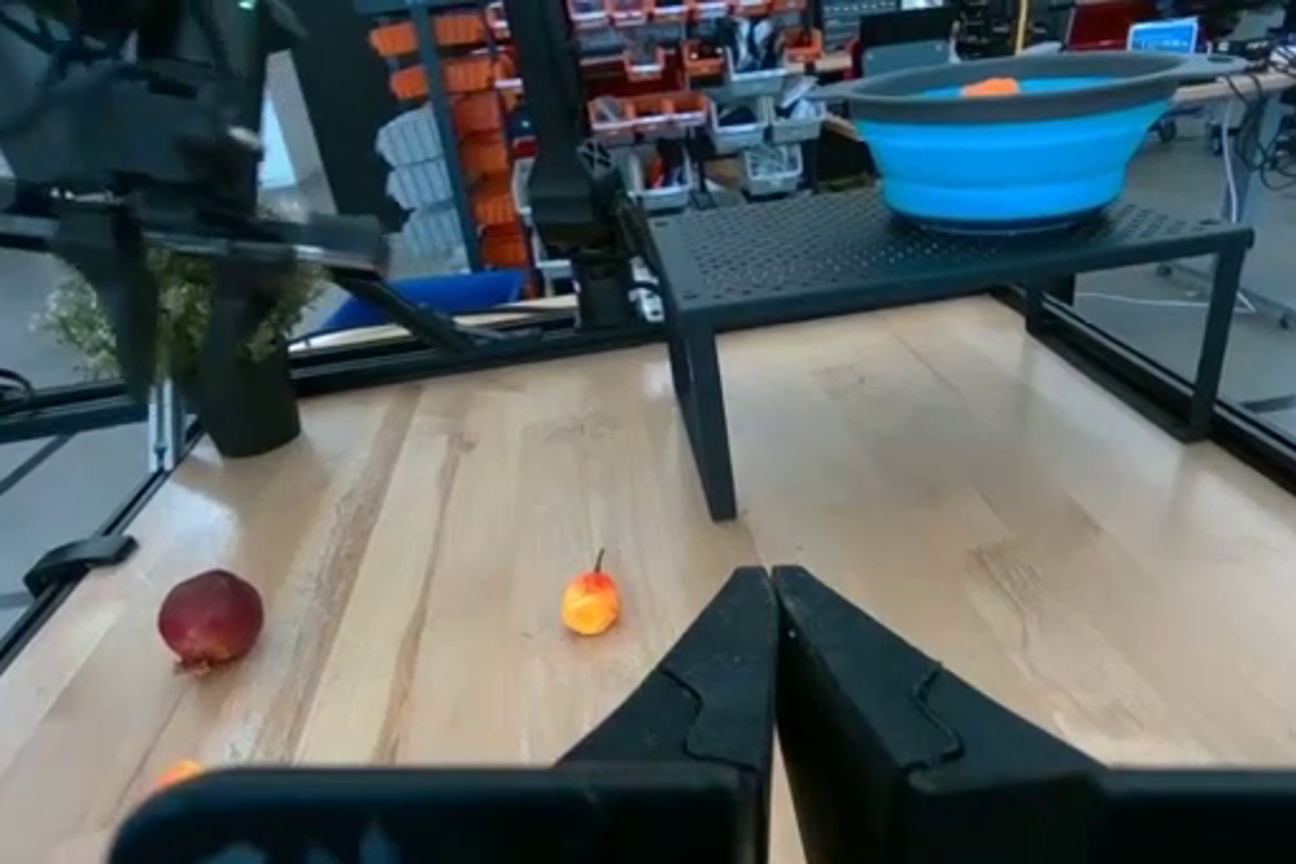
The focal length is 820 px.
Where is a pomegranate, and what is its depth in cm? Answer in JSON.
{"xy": [213, 605], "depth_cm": 41.2}
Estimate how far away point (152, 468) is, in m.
0.630
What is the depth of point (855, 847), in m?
0.068
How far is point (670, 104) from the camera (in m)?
2.277
